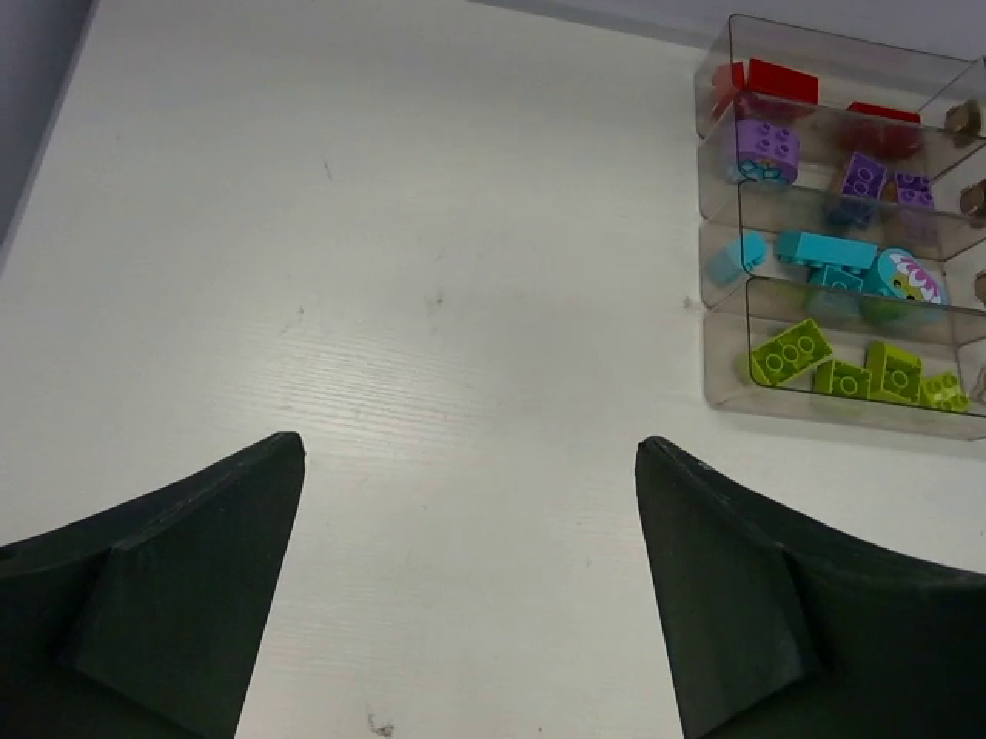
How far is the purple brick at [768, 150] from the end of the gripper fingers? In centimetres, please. Approx. 43.1cm
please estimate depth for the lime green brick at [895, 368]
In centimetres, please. Approx. 45.1cm
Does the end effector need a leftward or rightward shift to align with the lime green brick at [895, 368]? Right
